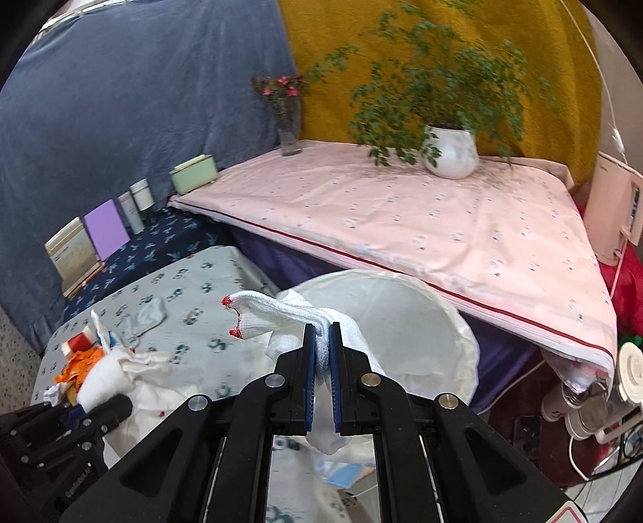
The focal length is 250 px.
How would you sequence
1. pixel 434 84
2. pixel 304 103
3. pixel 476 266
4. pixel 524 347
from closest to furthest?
pixel 476 266
pixel 524 347
pixel 434 84
pixel 304 103

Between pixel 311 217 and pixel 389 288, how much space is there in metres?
0.198

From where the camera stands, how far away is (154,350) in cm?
30.7

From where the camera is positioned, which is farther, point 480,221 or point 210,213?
point 210,213

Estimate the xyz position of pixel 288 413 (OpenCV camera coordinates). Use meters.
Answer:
(-0.010, 0.043, 0.065)

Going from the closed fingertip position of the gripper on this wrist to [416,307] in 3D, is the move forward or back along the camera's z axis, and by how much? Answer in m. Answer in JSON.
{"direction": "forward", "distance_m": 0.199}

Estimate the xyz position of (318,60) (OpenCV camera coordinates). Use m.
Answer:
(-0.022, -0.876, 0.765)

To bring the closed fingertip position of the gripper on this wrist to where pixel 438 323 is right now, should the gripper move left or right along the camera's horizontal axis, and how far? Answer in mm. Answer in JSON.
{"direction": "right", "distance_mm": 149}

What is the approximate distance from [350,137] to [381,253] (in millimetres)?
899

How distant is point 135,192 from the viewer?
798 millimetres

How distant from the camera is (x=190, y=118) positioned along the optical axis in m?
0.835

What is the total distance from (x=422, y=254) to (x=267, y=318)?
270mm

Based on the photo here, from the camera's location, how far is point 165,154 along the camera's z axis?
2.768 feet

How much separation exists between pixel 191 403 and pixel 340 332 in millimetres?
68

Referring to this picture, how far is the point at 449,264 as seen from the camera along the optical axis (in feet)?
1.007

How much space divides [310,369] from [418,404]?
0.130 feet

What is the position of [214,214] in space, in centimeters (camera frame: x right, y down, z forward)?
(-30.4, -15.6, 63.8)

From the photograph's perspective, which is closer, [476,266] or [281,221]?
[476,266]

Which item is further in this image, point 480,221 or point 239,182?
point 239,182

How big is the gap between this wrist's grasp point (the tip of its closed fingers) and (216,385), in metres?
0.202

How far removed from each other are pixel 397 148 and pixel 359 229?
318mm

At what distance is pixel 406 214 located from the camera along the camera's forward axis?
44.0cm

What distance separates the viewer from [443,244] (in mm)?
344

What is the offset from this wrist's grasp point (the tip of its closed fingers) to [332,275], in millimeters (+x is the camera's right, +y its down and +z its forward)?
(12, -30, 222)

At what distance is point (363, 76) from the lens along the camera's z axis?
72.8cm

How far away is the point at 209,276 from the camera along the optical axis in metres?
0.440

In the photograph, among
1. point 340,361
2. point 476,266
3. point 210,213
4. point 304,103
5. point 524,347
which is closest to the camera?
point 340,361
